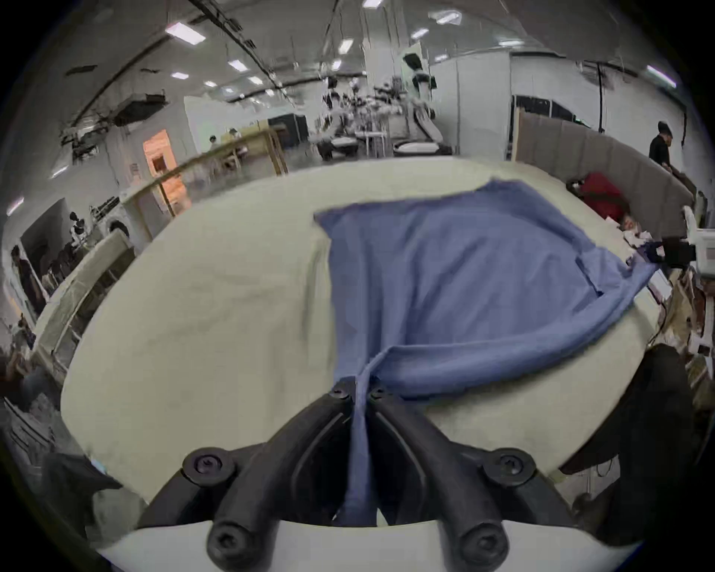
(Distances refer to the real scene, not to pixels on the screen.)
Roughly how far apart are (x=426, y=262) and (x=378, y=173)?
57.2cm

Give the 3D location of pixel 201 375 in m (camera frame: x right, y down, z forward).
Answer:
(-0.186, 0.105, 0.194)

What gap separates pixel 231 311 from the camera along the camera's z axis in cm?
26.7

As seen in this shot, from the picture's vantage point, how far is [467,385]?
141 millimetres

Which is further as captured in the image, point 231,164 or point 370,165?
point 231,164

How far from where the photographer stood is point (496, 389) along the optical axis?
147 mm

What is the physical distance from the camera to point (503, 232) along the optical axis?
0.889 feet

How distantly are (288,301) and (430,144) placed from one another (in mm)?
2632

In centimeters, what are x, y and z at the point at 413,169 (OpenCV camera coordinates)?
(21.5, -45.2, 71.4)

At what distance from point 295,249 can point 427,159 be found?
0.87 m

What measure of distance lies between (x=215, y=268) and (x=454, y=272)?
417 mm

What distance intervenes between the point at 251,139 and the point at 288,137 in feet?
21.68

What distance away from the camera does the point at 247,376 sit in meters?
0.19

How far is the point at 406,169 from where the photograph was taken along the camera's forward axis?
71.0 cm

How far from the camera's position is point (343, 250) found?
0.33 metres

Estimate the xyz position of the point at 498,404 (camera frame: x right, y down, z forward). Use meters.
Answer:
(0.139, 0.116, 0.157)

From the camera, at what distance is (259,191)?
745 mm

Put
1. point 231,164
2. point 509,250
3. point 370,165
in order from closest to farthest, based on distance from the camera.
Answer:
point 509,250, point 370,165, point 231,164

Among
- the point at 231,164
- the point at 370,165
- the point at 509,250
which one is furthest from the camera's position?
the point at 231,164

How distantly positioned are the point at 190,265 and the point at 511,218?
725 mm

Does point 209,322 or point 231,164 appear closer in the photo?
point 209,322

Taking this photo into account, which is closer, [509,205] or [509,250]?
[509,250]

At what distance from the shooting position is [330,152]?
308.5cm
